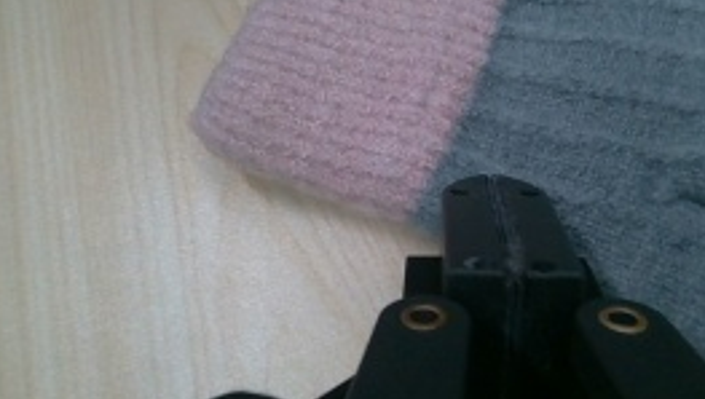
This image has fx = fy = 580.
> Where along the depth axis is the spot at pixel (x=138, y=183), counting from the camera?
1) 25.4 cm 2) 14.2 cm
2
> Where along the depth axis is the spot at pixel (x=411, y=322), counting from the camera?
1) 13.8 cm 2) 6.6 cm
2
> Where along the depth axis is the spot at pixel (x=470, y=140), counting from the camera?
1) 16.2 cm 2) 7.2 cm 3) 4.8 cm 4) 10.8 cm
4
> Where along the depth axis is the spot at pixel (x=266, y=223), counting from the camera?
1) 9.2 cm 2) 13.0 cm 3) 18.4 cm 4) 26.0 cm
2
